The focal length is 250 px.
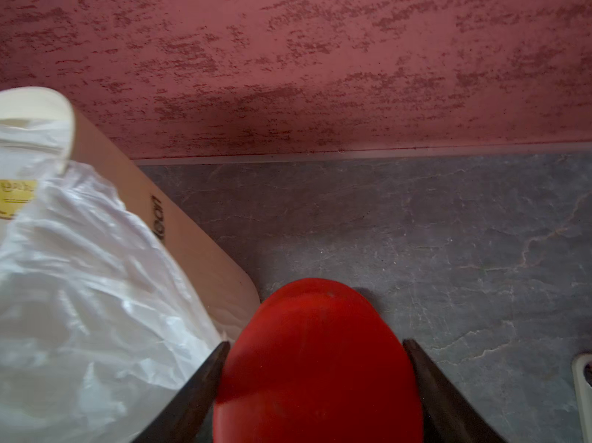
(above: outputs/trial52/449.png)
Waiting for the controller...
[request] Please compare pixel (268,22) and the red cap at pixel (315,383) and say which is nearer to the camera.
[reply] The red cap at pixel (315,383)
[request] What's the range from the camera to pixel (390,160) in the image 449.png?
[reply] About 433 mm
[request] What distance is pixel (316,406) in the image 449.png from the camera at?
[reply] About 70 mm
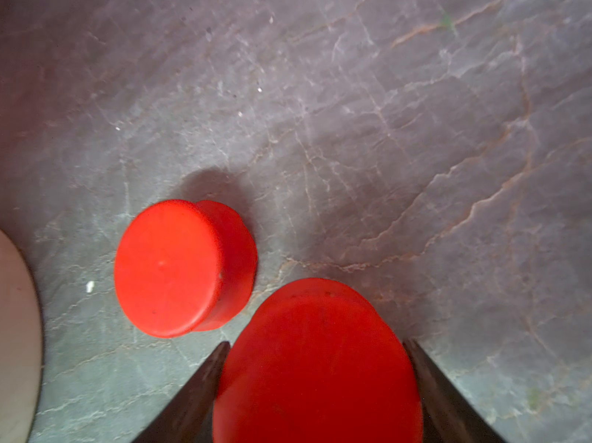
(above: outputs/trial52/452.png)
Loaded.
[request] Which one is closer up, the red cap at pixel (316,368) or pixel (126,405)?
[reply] The red cap at pixel (316,368)
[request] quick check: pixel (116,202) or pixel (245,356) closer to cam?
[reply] Pixel (245,356)
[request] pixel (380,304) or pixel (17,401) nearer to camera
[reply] Pixel (380,304)
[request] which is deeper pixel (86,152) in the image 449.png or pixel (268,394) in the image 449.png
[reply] Pixel (86,152) in the image 449.png
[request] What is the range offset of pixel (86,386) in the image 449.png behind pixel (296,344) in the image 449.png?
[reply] About 52 mm
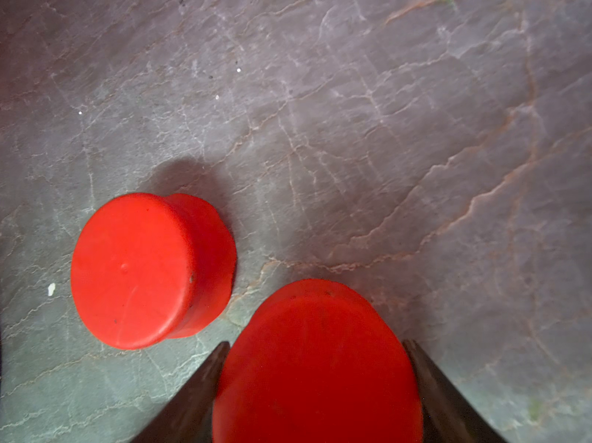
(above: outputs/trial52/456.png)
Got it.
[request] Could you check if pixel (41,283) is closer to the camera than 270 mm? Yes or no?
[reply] Yes
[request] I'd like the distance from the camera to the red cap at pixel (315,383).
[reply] About 67 mm
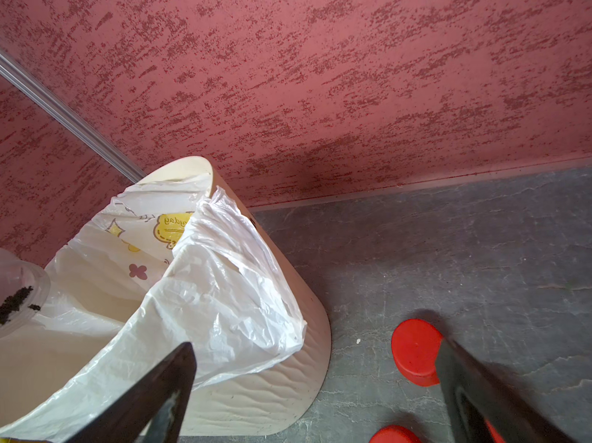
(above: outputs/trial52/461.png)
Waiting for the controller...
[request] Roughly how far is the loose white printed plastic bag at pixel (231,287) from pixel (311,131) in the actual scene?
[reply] About 377 mm
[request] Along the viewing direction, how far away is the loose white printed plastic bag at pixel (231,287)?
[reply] About 191 mm
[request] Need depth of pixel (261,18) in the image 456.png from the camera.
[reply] About 142 mm
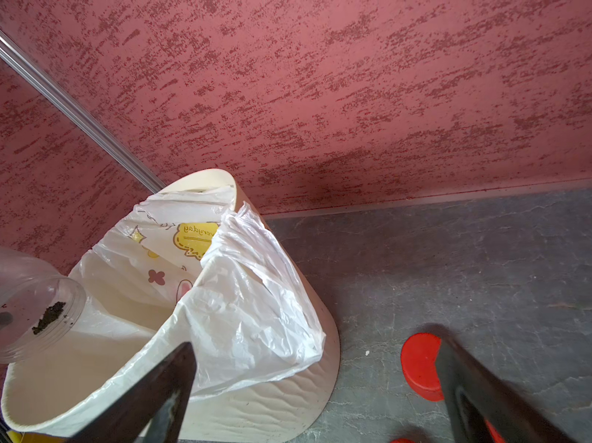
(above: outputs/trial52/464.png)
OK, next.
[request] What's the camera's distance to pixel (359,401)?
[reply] About 345 mm
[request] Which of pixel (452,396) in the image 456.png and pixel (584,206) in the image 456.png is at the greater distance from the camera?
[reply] Pixel (584,206) in the image 456.png
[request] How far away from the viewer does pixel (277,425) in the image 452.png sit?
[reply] About 70 mm
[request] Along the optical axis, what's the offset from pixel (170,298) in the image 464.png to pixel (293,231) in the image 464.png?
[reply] About 268 mm
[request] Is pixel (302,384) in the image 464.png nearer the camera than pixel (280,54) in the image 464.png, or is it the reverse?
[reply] Pixel (302,384) in the image 464.png
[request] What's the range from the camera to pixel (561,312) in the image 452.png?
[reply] About 102 mm
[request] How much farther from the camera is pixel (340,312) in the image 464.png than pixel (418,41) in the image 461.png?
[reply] 118 mm
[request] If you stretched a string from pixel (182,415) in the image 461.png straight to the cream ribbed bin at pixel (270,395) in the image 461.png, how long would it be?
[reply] About 225 mm
